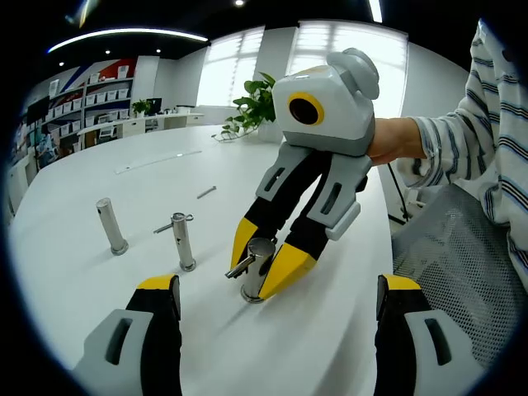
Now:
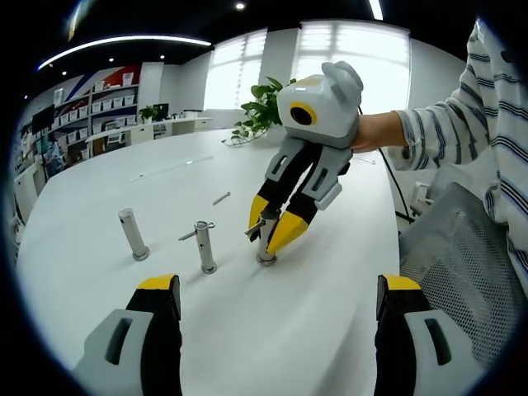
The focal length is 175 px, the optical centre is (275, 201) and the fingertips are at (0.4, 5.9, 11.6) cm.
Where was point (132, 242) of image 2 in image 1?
[110, 234]
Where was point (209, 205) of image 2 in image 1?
[193, 198]
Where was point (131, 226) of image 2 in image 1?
[109, 218]
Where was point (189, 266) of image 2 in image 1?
[167, 263]
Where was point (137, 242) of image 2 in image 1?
[115, 235]
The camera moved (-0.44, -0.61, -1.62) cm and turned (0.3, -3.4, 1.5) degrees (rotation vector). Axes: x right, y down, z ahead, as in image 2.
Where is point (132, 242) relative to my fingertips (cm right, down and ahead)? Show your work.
Same point in image 1: (110, 234)
Lens distortion: too large to triangulate
Estimated depth: about 15.0 cm
Right of the camera: about -16.8 cm
Down from the camera: about 4.8 cm
Offset = (right, down, depth) - fingertips = (-16.8, 4.8, 15.0) - (0.4, 5.9, 11.6) = (-17.2, -1.1, 3.4) cm
Between the fingers? no
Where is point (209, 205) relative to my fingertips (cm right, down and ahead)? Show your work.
Same point in image 1: (193, 198)
Lens distortion: small
Without the rotation = (193, 198) rotated by (-0.3, 3.4, -1.5) degrees = (205, 201)
Shift in x = 205 - 209 = -4 px, too small to triangulate
Estimated depth: about 29.8 cm
Right of the camera: about -11.8 cm
Down from the camera: about 0.6 cm
Offset = (right, down, depth) - fingertips = (-11.8, 0.6, 29.8) - (0.4, 5.9, 11.6) = (-12.2, -5.3, 18.2) cm
Between the fingers? no
